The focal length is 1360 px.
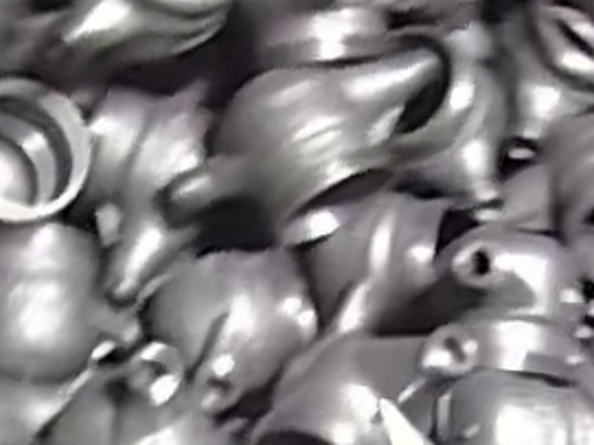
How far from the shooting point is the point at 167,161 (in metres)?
0.81

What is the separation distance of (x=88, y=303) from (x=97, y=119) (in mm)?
108

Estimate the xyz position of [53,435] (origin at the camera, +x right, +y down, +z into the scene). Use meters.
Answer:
(-0.127, 0.111, 0.712)

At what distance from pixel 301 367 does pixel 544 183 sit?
20.4cm

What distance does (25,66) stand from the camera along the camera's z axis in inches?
30.23

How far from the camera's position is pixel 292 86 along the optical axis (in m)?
0.74

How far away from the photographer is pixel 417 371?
671 mm

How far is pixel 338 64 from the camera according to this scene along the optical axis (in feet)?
2.47

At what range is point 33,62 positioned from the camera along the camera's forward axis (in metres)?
0.76

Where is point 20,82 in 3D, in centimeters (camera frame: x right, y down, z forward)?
(-15.3, -7.8, 75.8)

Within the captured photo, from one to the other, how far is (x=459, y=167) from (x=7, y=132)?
0.876 ft

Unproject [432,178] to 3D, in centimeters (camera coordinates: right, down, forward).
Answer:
(8.0, -2.6, 80.0)

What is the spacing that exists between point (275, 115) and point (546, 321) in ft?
0.61

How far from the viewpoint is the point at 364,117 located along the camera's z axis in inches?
30.03

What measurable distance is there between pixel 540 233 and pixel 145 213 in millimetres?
227

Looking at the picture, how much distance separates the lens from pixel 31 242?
2.484ft

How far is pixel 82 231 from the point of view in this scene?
2.586 ft
